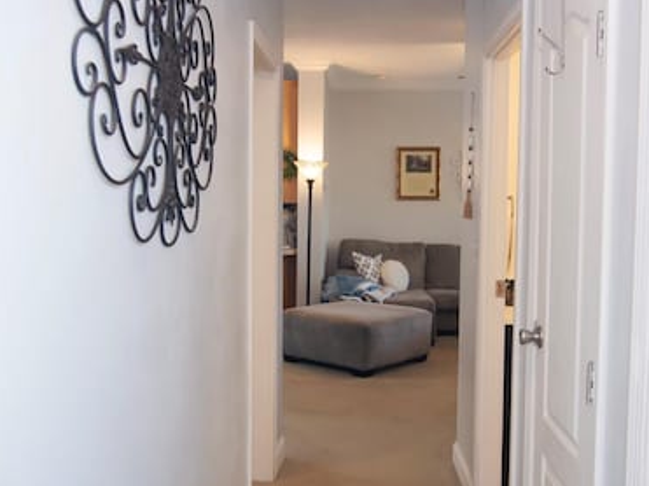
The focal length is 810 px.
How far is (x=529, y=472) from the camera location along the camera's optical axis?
7.70ft

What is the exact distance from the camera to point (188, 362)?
200cm

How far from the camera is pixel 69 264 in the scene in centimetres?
122

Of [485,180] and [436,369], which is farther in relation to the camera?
[436,369]

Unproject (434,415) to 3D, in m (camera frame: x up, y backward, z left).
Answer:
(-1.12, -5.20, -0.72)

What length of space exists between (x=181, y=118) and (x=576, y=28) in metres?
0.94

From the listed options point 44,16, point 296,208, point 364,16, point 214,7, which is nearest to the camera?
point 44,16

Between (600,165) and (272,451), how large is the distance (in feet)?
8.59

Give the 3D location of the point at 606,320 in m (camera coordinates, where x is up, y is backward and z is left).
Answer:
(-0.16, -1.64, -0.57)

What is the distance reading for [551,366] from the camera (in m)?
2.12

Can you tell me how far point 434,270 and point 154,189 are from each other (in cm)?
711

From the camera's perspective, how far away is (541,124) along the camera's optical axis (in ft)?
7.44

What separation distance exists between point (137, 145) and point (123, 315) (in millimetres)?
320

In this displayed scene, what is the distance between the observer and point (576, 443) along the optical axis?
1859 millimetres

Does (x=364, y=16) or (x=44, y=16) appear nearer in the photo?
(x=44, y=16)

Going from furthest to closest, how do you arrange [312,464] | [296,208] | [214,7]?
[296,208] > [312,464] > [214,7]

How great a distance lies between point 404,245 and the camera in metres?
8.56

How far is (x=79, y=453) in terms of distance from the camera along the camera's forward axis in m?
1.26

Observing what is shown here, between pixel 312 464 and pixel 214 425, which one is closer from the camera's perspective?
pixel 214 425

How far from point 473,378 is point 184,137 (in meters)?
2.22

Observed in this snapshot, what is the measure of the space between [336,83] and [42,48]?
25.2ft

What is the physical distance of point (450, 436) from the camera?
15.6 ft

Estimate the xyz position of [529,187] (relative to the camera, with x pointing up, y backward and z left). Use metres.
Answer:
(0.16, -2.40, -0.61)
